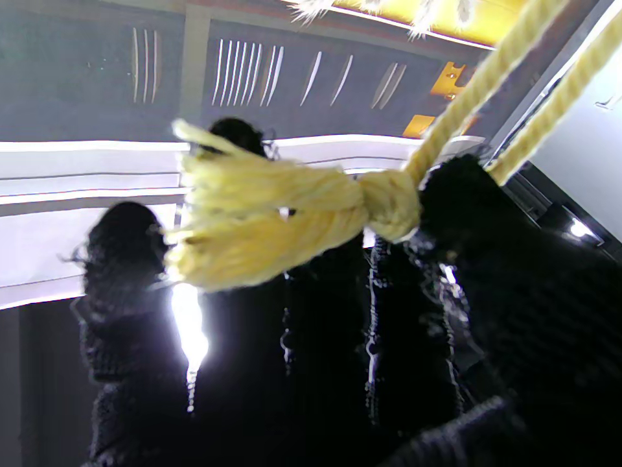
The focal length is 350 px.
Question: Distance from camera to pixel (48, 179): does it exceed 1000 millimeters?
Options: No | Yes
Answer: No

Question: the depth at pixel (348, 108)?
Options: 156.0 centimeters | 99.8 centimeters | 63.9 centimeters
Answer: 63.9 centimeters

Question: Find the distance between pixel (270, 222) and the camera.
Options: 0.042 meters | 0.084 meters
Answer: 0.084 meters

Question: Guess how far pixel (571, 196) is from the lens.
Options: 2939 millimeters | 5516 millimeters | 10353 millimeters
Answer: 2939 millimeters

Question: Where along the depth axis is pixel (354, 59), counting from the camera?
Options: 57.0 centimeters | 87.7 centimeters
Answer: 57.0 centimeters

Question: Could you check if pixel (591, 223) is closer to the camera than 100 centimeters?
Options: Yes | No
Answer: No

